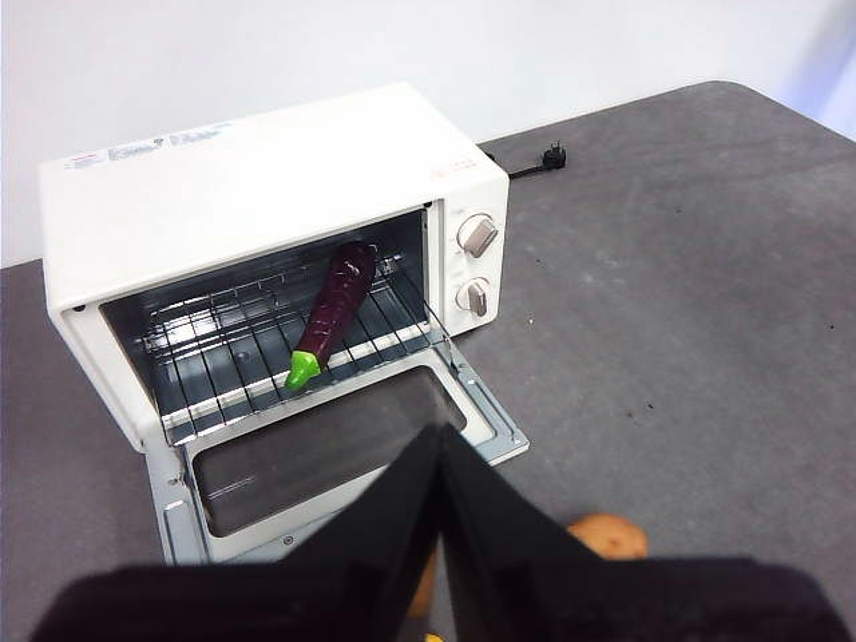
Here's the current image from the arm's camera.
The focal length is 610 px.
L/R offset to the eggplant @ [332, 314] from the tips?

Best guess: 9.3 cm to the left.

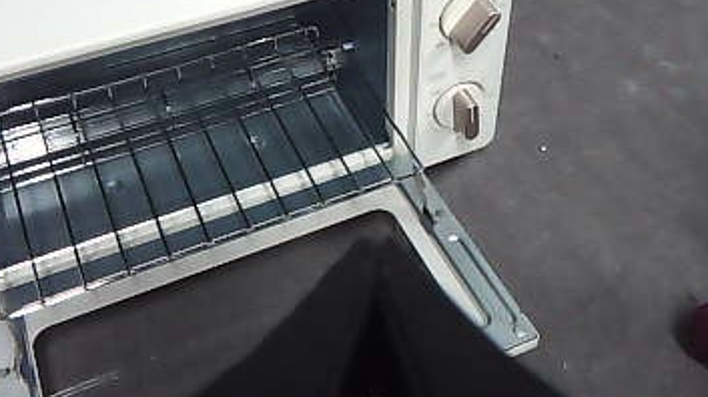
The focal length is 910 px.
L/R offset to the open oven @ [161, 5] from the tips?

Best guess: 11.0 cm to the left.

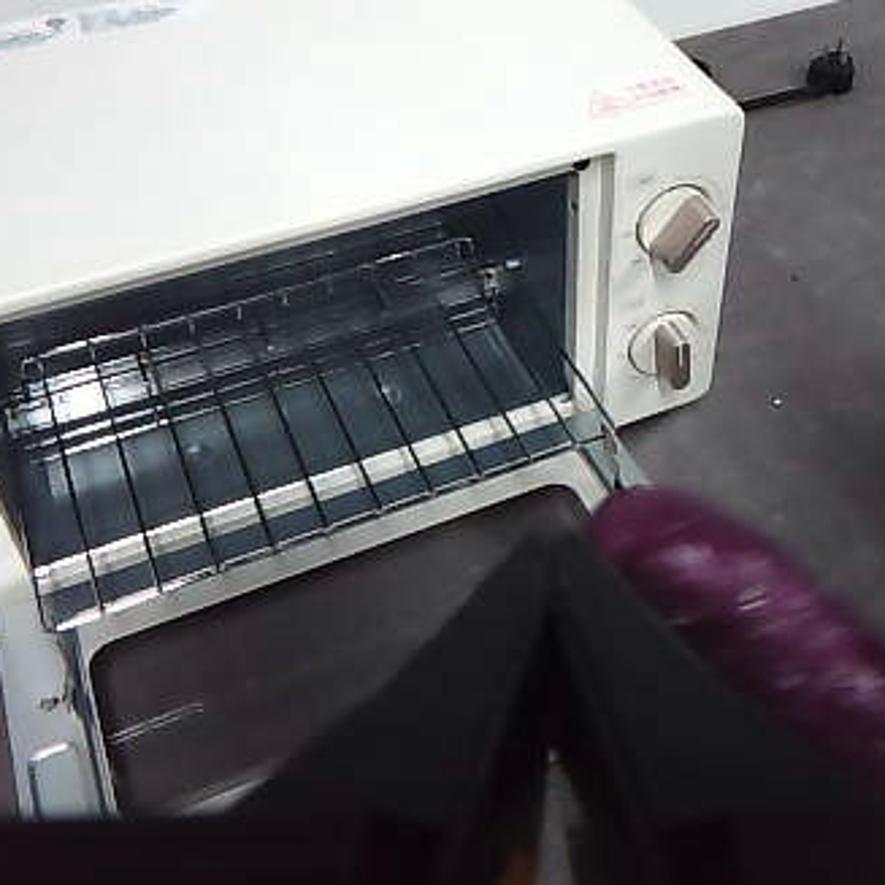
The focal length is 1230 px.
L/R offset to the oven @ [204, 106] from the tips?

Best guess: 14.7 cm to the left.

